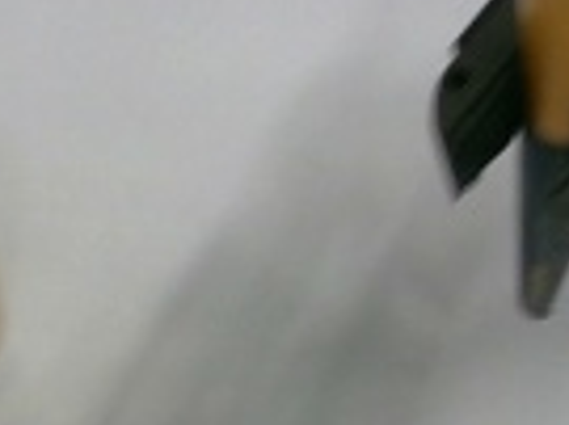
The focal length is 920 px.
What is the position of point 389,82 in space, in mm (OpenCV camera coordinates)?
(47, -57, 424)

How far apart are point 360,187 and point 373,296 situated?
57mm

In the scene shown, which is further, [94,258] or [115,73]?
[115,73]

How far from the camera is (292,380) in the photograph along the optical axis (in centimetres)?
30.5

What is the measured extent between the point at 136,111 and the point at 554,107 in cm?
27.2

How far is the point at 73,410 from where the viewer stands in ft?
0.953

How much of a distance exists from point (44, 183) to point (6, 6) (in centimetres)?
12.6

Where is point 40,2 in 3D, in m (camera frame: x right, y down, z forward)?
(-0.117, -0.100, 0.451)

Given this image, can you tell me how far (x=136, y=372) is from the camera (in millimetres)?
303

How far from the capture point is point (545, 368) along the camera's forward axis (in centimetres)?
31.6

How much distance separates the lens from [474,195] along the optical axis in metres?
0.375

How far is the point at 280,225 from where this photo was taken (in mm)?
356

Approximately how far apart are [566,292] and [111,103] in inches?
8.02

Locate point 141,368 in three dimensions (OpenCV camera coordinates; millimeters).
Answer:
(-48, 53, 304)

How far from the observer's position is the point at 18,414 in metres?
0.288

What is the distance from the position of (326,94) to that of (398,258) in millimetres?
99

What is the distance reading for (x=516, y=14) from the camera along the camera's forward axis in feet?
0.497

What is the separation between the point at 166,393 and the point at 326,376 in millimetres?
54

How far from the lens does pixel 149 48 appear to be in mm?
430
